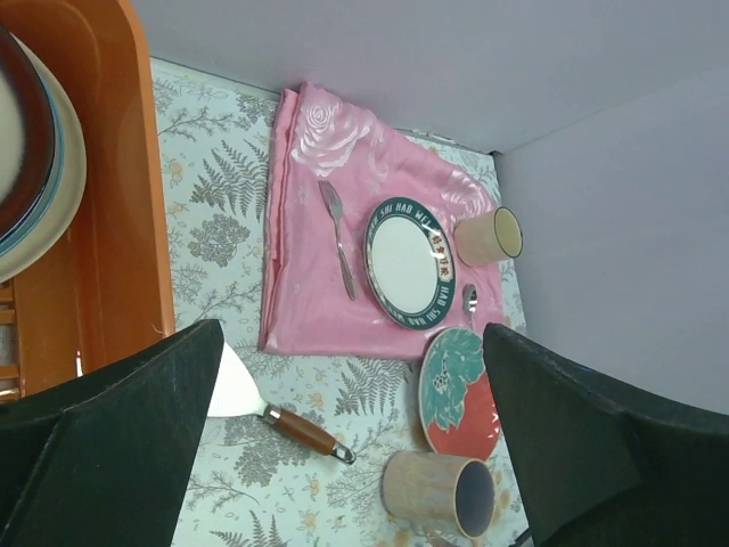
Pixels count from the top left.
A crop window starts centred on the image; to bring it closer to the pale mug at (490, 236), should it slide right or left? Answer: right
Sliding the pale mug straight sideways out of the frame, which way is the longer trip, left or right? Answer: left
